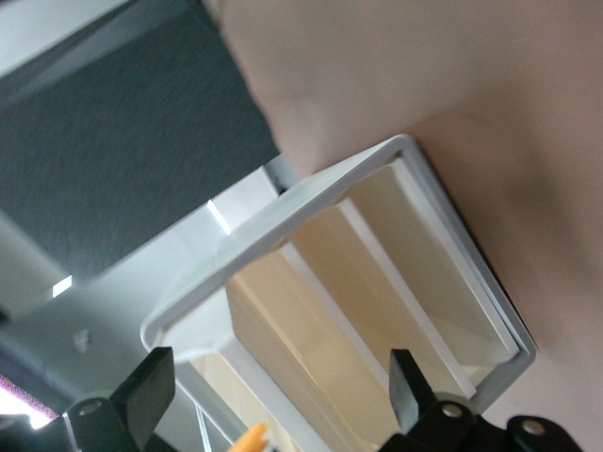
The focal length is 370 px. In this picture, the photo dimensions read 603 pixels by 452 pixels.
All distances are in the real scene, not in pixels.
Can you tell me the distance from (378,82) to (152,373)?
0.308 meters

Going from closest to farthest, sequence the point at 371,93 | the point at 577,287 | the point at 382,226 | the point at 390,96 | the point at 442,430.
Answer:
the point at 442,430 < the point at 577,287 < the point at 390,96 < the point at 371,93 < the point at 382,226

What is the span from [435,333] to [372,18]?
0.295 metres

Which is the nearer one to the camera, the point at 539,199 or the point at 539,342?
the point at 539,199

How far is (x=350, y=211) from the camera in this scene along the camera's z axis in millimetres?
333

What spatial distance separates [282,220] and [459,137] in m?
0.159

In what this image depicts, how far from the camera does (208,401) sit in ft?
0.991

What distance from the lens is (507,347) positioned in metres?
0.385

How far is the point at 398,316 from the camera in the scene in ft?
1.346

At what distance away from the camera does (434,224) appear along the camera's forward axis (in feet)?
1.187

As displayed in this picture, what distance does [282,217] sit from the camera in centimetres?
32.3

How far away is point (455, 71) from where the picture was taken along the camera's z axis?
255 mm

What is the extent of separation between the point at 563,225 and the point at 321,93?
0.991ft

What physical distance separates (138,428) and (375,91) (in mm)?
330

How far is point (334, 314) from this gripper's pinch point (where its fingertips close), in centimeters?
17.4

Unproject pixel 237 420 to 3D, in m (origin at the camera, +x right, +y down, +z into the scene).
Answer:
(-0.058, 0.166, 0.317)

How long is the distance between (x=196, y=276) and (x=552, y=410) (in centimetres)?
44.9

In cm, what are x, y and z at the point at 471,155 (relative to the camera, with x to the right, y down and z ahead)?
(13.5, -6.0, 29.3)

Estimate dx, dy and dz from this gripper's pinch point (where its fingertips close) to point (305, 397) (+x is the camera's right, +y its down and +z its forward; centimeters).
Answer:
(1.1, 7.1, 12.5)

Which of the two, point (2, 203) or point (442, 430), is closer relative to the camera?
point (442, 430)

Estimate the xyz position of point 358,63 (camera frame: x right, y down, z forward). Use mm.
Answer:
(52, -159, 347)

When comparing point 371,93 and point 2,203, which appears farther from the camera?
point 2,203

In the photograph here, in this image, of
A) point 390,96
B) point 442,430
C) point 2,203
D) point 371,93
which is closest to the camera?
point 442,430

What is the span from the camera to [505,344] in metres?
0.384

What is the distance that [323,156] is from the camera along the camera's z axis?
1.879 feet

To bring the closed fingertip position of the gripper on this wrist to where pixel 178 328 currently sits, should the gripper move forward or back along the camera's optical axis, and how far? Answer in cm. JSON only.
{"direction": "forward", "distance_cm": 12.2}

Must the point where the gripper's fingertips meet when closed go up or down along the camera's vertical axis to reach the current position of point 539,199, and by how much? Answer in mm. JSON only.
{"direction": "up", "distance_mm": 84}
